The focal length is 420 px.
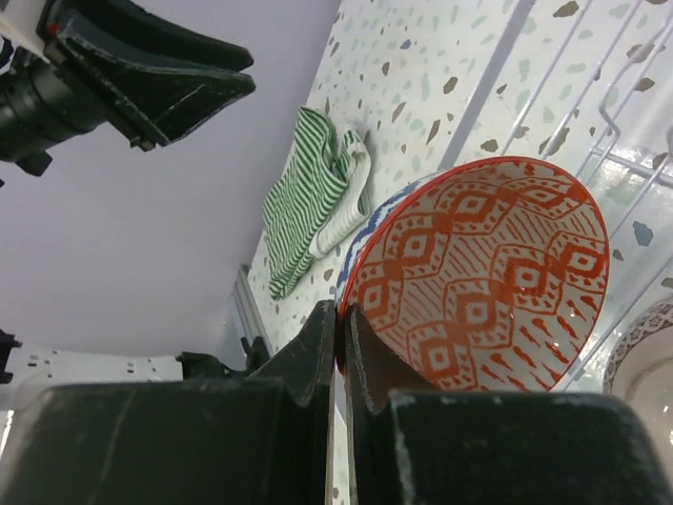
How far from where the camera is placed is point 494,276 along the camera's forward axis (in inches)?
7.51

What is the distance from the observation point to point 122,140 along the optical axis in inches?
25.57

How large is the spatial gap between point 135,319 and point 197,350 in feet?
0.54

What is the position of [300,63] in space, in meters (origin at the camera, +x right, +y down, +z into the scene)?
(-0.074, -0.324, 0.684)

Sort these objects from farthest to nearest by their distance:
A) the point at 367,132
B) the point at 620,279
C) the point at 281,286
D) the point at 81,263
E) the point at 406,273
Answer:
the point at 81,263 > the point at 281,286 > the point at 367,132 > the point at 620,279 > the point at 406,273

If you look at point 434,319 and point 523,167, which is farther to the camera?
point 434,319

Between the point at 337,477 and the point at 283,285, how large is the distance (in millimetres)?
285

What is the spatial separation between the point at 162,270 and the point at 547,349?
76.0cm

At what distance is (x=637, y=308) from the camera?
23.6cm

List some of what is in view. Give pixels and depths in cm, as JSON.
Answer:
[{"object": "blue-white patterned bowl", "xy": [484, 279], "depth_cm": 19.1}]

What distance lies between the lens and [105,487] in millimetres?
29

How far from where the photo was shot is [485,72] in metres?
0.36

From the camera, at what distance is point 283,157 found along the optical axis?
0.76 metres

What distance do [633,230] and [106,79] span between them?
344 millimetres

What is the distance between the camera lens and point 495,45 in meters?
0.35

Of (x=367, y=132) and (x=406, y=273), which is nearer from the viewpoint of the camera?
(x=406, y=273)

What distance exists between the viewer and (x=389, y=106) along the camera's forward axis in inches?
19.01

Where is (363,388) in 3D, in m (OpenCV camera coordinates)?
(0.003, 0.023, 0.072)
